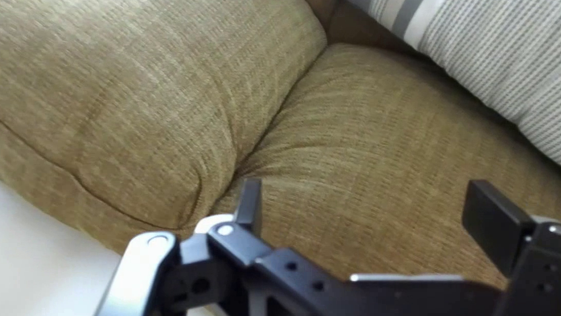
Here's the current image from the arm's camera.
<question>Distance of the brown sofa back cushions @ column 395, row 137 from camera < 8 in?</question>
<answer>No</answer>
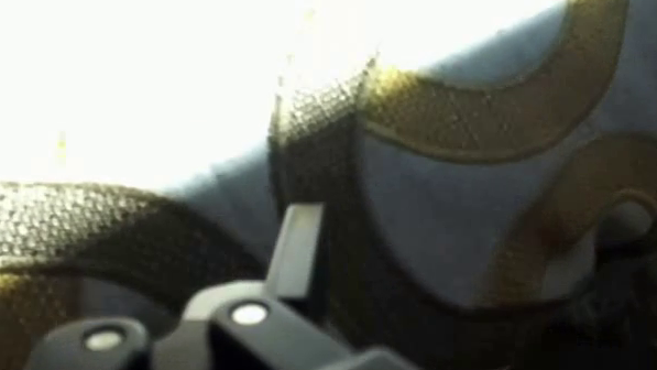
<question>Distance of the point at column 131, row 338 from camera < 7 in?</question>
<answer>Yes</answer>
